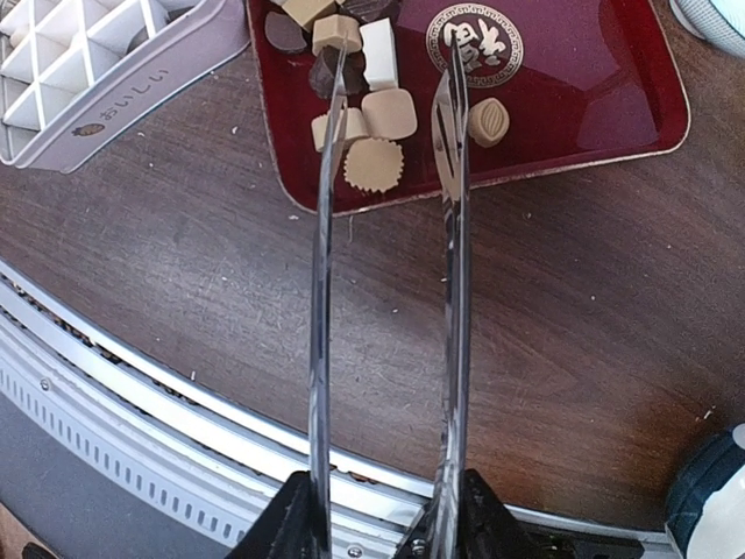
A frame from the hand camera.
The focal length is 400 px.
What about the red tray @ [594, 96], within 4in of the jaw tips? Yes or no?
no
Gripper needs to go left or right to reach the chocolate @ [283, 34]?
left
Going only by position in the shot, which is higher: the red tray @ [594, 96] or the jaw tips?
the red tray @ [594, 96]
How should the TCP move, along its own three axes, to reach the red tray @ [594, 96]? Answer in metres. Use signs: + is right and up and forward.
0.123, 0.107, 0.154
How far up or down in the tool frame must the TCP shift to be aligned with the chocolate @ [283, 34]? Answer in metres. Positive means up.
0.134
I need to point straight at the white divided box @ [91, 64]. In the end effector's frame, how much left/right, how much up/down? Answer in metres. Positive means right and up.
-0.162, 0.132
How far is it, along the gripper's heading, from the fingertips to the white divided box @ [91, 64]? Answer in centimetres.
12.9
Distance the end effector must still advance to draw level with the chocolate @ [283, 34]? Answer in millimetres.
159
